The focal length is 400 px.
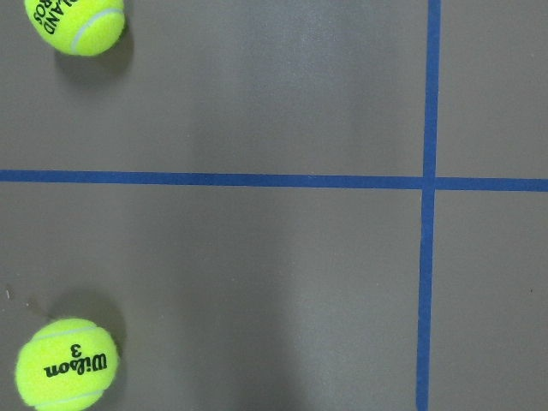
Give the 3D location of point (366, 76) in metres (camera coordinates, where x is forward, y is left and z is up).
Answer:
(0.321, -0.075, 0.104)

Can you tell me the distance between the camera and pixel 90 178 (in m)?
0.336

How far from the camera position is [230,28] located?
1.072ft

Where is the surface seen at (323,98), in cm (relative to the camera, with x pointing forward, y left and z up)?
(32.4, -4.0, 8.6)

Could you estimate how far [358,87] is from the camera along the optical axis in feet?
1.055

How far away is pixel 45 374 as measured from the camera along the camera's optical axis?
0.272m

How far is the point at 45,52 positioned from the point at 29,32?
0.076 ft

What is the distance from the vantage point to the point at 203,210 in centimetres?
33.2

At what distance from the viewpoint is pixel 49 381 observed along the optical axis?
0.891 ft

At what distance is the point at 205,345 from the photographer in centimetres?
33.4

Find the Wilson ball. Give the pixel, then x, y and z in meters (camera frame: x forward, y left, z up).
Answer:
[68, 364], at (0.277, 0.145, -0.113)

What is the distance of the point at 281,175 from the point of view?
32.7cm

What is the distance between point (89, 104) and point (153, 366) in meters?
0.229

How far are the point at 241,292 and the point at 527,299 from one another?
0.760ft

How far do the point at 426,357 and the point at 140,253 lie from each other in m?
0.252
